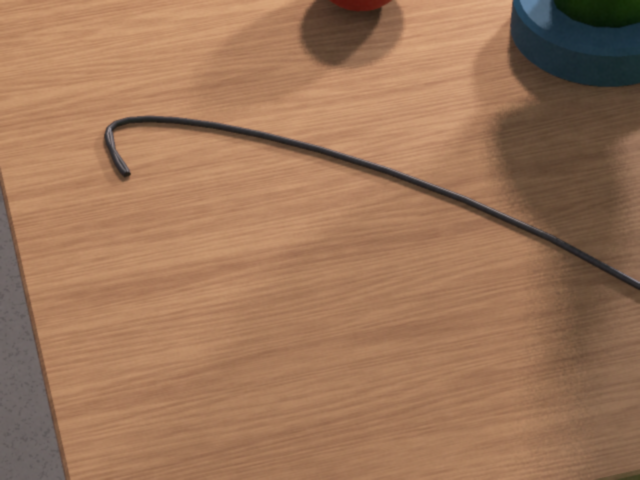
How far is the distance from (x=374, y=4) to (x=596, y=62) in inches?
6.82

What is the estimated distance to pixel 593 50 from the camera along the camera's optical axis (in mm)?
1232

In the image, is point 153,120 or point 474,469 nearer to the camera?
point 474,469

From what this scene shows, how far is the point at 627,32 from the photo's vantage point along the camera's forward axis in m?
1.245

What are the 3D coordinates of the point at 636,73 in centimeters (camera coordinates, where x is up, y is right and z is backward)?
(11.9, 22.5, -124.5)

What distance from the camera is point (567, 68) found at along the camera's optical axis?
1248 millimetres

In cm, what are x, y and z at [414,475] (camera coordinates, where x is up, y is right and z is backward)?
(-13.5, 5.4, -100.1)

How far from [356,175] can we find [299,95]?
0.095 meters

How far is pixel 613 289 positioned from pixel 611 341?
45 mm

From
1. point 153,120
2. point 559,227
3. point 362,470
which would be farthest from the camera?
point 153,120

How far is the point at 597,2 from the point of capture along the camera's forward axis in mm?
1234

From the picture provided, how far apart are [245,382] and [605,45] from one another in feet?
1.242

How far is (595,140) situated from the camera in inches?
47.76

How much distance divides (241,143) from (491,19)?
23.2 centimetres

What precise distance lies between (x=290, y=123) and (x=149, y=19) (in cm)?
16.2

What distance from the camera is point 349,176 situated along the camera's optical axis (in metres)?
1.186

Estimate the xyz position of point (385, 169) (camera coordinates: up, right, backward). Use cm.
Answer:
(4.8, 4.4, -118.5)

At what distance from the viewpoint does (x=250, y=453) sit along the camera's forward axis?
101.3cm

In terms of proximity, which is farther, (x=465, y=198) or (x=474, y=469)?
(x=465, y=198)

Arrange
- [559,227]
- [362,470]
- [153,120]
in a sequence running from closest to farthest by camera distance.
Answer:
1. [362,470]
2. [559,227]
3. [153,120]

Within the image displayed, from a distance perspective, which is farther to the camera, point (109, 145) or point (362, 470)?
point (109, 145)

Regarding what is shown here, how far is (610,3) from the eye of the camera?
4.049ft

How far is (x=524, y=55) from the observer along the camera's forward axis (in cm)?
127.5
